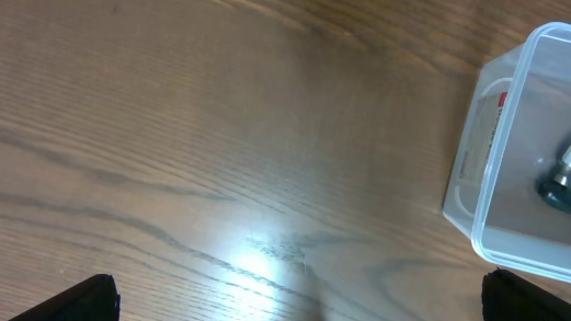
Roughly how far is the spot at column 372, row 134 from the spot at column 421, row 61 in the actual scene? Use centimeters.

approx 8.7 centimeters

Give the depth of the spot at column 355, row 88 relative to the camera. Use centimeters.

Roughly 35.0 centimeters.

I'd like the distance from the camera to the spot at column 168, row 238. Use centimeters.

Roughly 37.2 centimeters from the viewpoint.

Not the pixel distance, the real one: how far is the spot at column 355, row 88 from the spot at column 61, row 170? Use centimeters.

That's roughly 30.6 centimeters.

